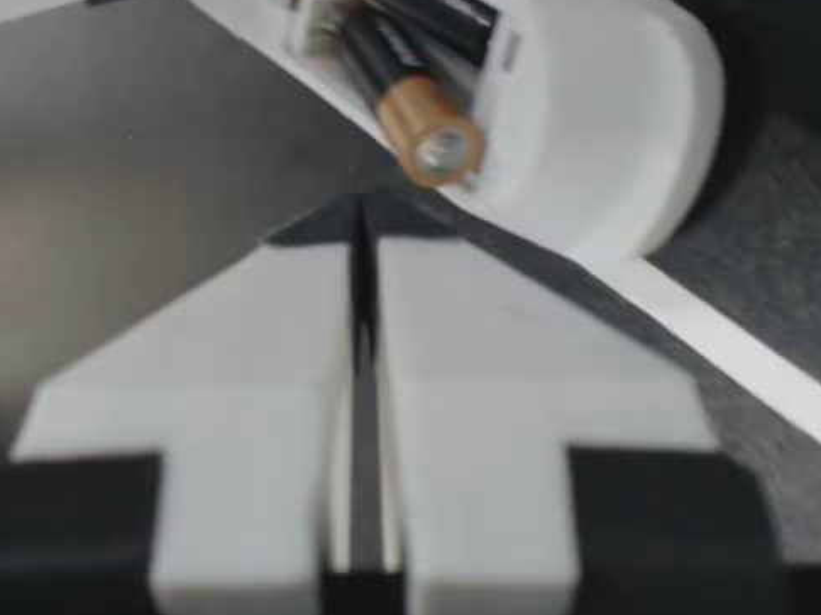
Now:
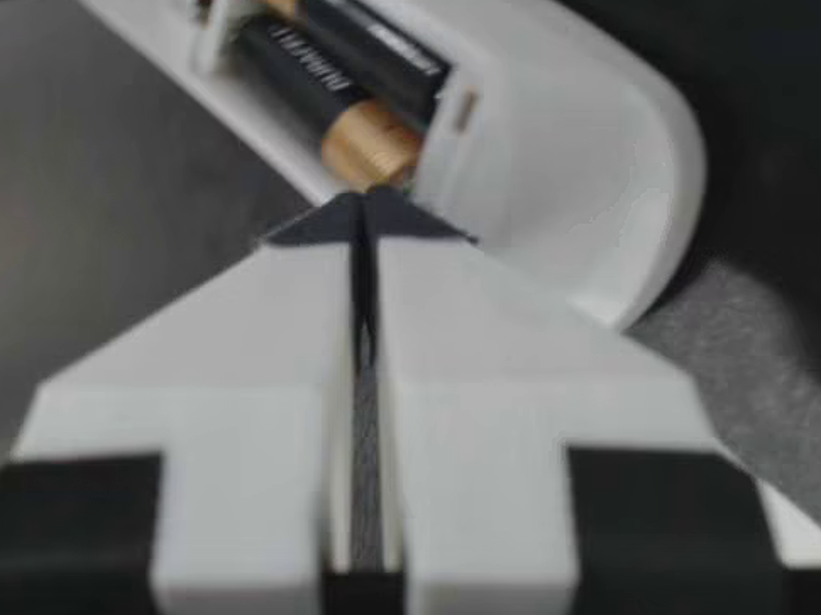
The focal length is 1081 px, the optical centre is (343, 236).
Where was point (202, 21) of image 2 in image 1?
[294, 6]
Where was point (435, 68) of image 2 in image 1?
[485, 17]
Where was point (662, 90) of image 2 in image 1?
[679, 18]
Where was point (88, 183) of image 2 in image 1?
[208, 171]
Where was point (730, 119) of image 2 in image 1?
[744, 41]
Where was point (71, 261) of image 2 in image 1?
[196, 244]
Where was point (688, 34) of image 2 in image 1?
out of view
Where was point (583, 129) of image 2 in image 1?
[612, 57]
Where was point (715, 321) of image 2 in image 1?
[745, 223]
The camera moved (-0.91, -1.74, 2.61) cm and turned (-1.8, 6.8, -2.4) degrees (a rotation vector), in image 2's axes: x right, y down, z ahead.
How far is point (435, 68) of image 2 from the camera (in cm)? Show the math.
Same point in image 1: (485, 17)
Lens distortion: small
With the camera's turn undone = (485, 17) rotated by (1.8, -6.8, 2.4) degrees = (366, -13)
Disparity in y = -13 - 68 = -81 px
Pixels from centre = -13 - 236 = -249 px
Depth = (focal length * move down - pixels from centre * move ahead) / disparity = (1081 * (-1.74) - (-249) * 2.61) / (-81) = (-1880.94 - (-649.89)) / (-81) = -1231.05 / (-81) = 15.2 cm
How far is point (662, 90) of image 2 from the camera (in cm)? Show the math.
Same point in image 1: (679, 18)
Lens distortion: small
With the camera's turn undone = (679, 18) rotated by (1.8, -6.8, 2.4) degrees = (554, 1)
Disparity in x = 554 - 662 = -108 px
Pixels from centre = 554 - 343 = 211 px
Depth = (focal length * move right - pixels from centre * move ahead) / disparity = (1081 * (-0.91) - 211 * 2.61) / (-108) = (-983.71 - 550.71) / (-108) = -1534.42 / (-108) = 14.2 cm
